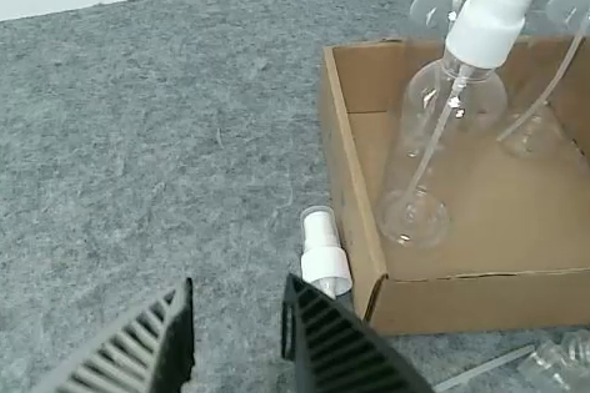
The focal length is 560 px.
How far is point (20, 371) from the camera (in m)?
0.255
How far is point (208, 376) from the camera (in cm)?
25.1
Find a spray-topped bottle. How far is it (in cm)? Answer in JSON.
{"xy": [454, 99], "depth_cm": 22.5}
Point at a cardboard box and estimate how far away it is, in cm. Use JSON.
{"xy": [549, 245], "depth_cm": 29.2}
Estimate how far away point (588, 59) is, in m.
0.323
